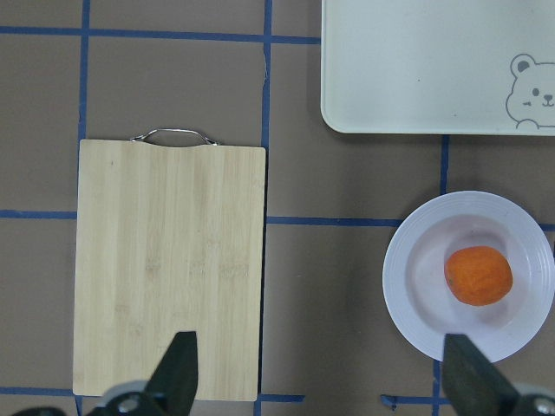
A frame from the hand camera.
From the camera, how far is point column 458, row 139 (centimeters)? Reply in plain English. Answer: I'd say 53.6 cm.
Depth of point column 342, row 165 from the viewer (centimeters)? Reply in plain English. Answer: Point column 342, row 165 sits about 53.5 cm away.
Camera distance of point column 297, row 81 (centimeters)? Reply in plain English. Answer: Point column 297, row 81 sits about 53.3 cm away.
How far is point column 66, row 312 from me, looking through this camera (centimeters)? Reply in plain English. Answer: Somewhere near 53.5 cm.
